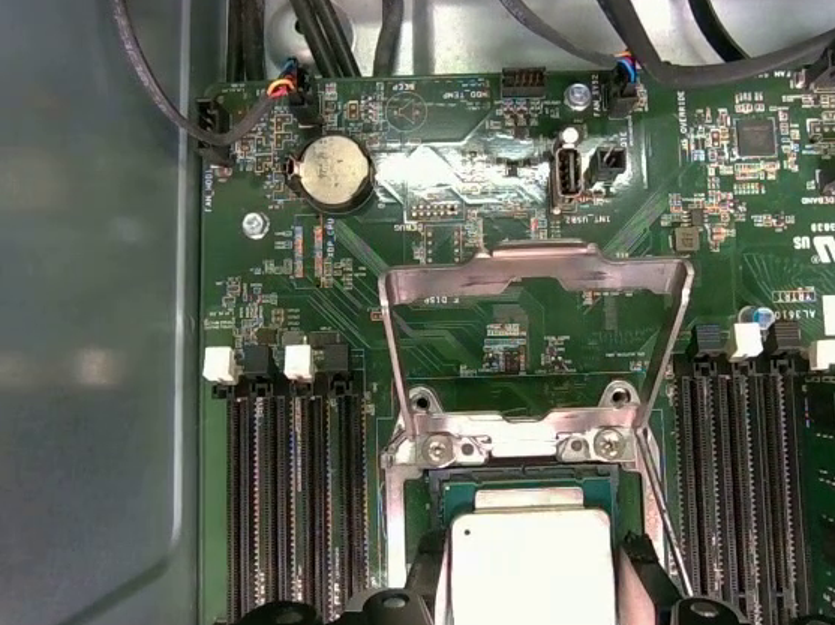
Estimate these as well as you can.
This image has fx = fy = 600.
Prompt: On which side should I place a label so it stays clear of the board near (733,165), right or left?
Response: Left

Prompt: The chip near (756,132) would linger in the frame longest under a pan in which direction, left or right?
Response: Right

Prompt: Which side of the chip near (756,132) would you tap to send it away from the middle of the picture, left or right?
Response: Left

